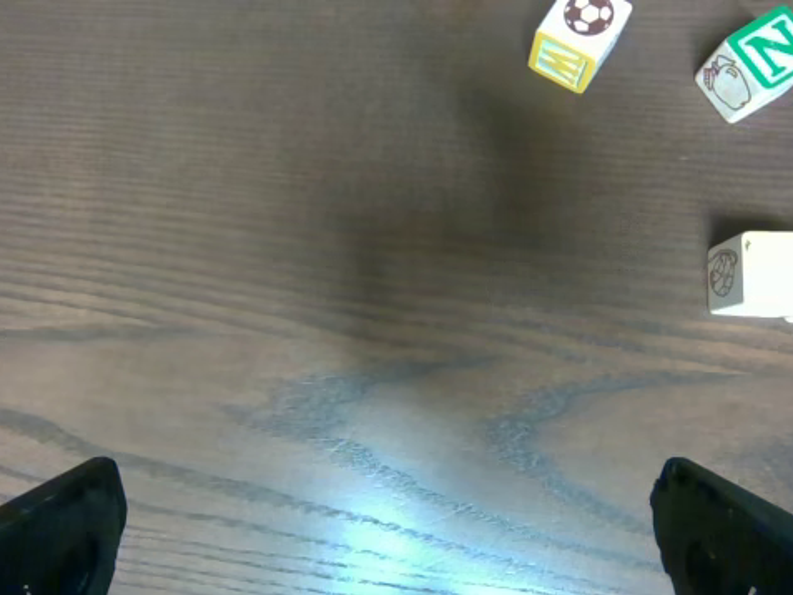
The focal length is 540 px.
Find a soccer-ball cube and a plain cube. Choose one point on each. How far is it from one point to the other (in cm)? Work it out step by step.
Soccer-ball cube: at (587, 24), depth ≈ 23.0 cm
Plain cube: at (765, 265), depth ≈ 20.7 cm
Offset across the image ≈ 12.1 cm
Depth offset = 23.0 - 20.7 = 2.3 cm
Distance = √(offset across the image² + depth offset²) = √(12.1² + 2.3²) = 12.3 cm
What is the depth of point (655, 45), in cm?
25.6
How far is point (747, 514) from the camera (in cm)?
7.1
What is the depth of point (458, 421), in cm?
24.3
